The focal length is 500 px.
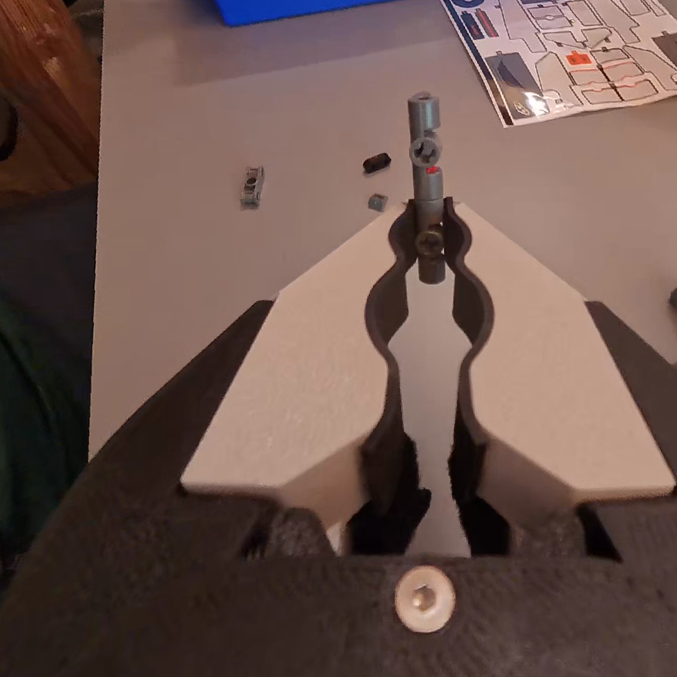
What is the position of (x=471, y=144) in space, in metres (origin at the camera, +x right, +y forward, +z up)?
(0.077, 0.264, 0.112)

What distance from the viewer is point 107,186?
279 millimetres

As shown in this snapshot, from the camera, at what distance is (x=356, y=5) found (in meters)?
0.323

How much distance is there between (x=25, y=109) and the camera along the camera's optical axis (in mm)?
577

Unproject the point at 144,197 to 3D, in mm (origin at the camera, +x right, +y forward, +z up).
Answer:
(-97, 274, 76)

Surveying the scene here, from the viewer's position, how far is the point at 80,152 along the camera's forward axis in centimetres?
64.1

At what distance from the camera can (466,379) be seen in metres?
0.079

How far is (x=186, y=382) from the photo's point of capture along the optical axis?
85 mm

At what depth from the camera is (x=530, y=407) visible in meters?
0.073

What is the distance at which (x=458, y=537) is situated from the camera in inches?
7.56
